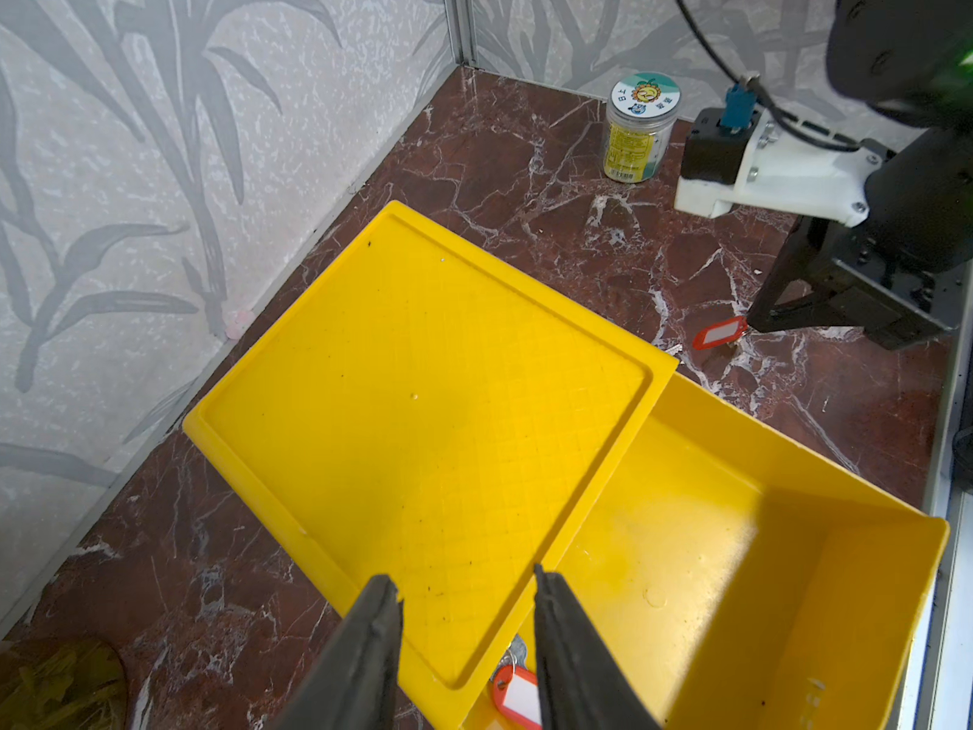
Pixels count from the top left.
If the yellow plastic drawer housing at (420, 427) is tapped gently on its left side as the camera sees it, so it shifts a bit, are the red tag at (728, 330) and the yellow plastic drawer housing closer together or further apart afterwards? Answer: closer together
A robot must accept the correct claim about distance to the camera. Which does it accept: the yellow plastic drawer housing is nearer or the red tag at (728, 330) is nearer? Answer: the yellow plastic drawer housing is nearer
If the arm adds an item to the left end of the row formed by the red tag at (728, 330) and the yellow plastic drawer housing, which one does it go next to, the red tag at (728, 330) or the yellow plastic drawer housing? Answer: the yellow plastic drawer housing
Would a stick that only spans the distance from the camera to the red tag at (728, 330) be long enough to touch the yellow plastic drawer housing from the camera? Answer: yes
